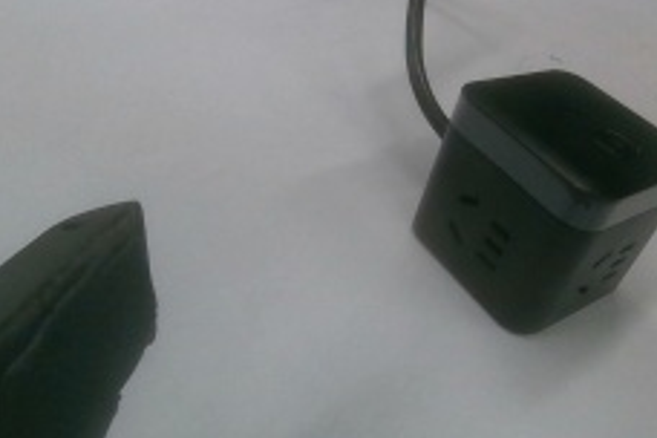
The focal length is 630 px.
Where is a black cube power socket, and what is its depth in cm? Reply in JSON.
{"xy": [557, 180], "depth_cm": 16.6}
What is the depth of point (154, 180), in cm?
21.0
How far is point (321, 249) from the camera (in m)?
0.205
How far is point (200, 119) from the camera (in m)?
0.243
